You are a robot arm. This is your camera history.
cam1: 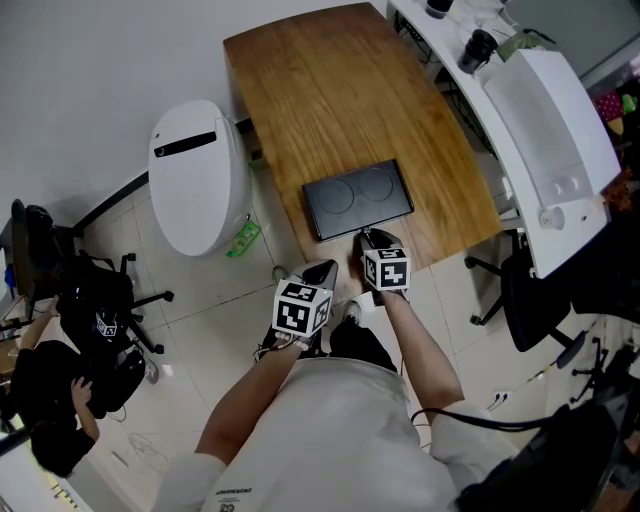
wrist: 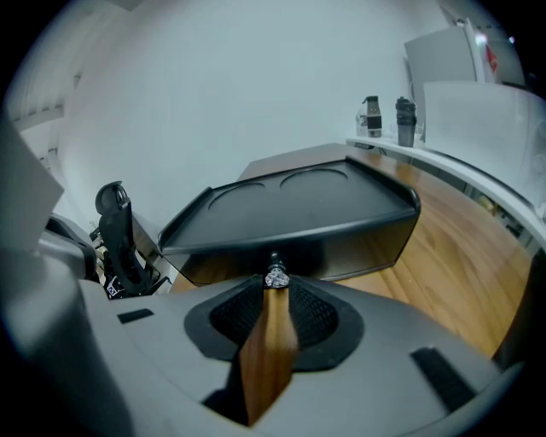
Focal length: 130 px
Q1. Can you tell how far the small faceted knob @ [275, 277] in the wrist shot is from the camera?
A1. 10.5 centimeters.

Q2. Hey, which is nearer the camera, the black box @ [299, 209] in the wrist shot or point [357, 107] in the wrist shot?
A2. The black box @ [299, 209] in the wrist shot.

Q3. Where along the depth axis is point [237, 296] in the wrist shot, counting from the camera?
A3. 7.6 centimeters.

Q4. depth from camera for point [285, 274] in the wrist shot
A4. 10.6 centimeters.

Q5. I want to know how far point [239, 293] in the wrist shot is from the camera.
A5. 7.8 centimeters.

